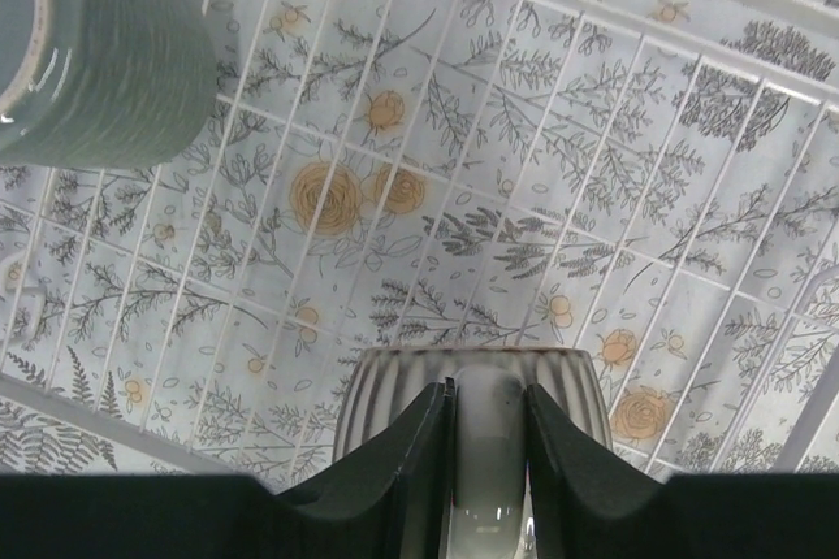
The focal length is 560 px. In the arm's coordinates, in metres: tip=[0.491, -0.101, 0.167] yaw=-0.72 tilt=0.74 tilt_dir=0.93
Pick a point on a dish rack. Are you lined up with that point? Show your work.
Dish rack: pixel (732, 64)
Spot straight below the gripper: (487, 388)
Offset right in the image ≈ 0.107 m
Offset up in the image ≈ 0.126 m
Image right, in the arm's axes = (cos(yaw), sin(yaw)) = (cos(-0.72), sin(-0.72)) = (0.752, -0.659)
Image up, in the arm's axes = (-sin(yaw), cos(yaw)) = (0.659, 0.752)
Move = offset right × image right + offset up × image up = 0.107 × (0.752, -0.659) + 0.126 × (0.659, 0.752) = (0.163, 0.024) m
Goal = tip + move = (0.491, -0.101) + (0.163, 0.024) = (0.654, -0.077) m
Distance to move = √(0.163² + 0.024²) = 0.165 m
Lined up (within 0.02 m)? 0.165 ≥ 0.02, so no
